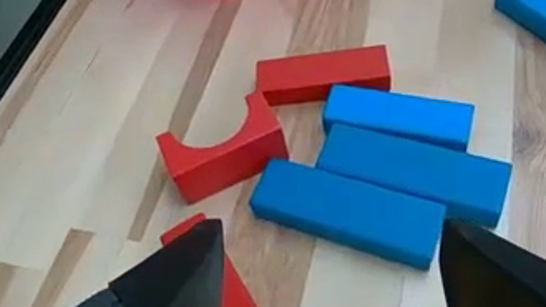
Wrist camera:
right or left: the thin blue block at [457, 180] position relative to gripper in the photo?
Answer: Right
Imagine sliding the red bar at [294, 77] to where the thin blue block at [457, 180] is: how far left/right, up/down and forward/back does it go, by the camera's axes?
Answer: 2.9 in right, 2.2 in down, 2.1 in back
